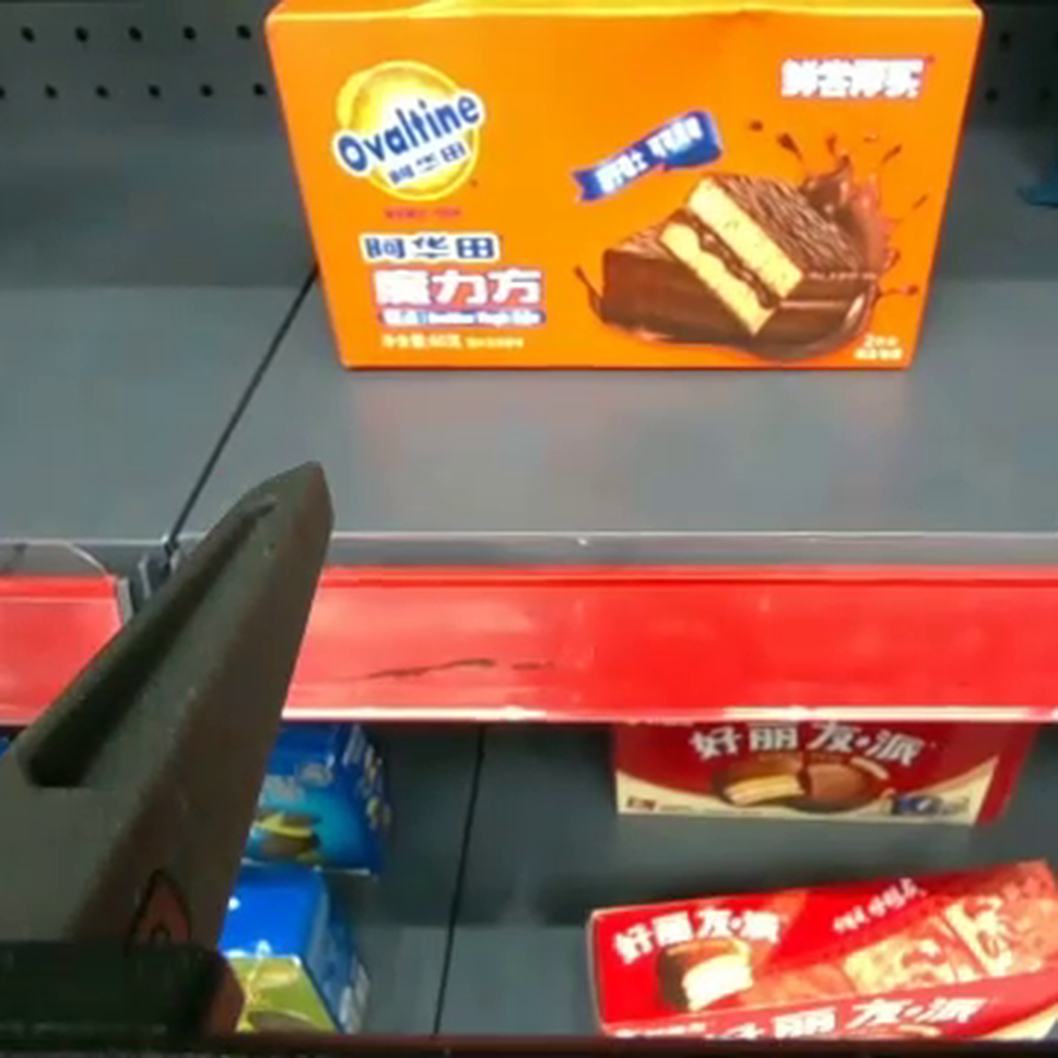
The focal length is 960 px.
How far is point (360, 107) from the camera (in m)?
0.262
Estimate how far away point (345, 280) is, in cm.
28.8
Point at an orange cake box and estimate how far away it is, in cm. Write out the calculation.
Position in the image: (624, 180)
Opposite edges: (301, 183), (947, 183)
Apparent size = 947 - 301 = 646 px
Physical size ≈ 18.4 cm
Depth = focal length · physical size / apparent size = 960 · 18.4 / 646 = 27.3 cm
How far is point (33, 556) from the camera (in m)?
0.243
